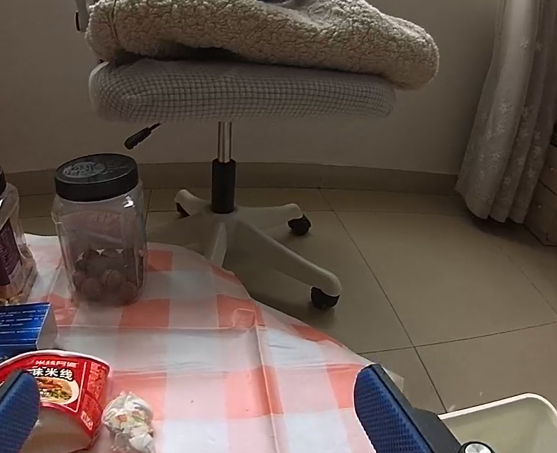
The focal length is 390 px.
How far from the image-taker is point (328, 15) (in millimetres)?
518

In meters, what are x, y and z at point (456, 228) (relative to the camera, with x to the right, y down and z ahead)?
(0.650, -0.005, 1.321)

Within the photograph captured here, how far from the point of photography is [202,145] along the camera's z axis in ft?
4.242

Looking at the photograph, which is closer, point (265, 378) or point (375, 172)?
point (265, 378)

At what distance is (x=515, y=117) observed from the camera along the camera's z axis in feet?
3.730

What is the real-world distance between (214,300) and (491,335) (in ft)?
2.523

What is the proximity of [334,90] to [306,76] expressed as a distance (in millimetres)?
43

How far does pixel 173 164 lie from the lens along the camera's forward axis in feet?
4.220

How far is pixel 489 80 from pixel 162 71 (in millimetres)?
1223

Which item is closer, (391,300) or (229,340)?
(229,340)

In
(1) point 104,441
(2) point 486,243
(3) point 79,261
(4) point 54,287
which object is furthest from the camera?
(2) point 486,243

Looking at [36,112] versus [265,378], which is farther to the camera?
[36,112]

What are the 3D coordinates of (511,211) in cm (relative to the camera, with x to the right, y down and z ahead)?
(92.2, -7.9, 134.5)

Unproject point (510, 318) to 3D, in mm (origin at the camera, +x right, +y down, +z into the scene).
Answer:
(660, 227, 934)

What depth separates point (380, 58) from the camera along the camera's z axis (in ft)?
1.809

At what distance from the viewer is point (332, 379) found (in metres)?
0.381

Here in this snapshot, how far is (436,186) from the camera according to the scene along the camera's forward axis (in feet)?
4.997

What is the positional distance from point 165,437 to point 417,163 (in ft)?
4.656

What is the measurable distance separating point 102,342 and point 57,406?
13.3 cm

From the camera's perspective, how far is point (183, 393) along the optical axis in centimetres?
34.2

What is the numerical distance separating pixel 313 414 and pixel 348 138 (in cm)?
117.3

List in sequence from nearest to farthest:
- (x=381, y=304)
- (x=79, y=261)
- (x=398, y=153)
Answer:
(x=79, y=261) < (x=381, y=304) < (x=398, y=153)

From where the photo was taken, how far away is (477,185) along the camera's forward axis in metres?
1.308
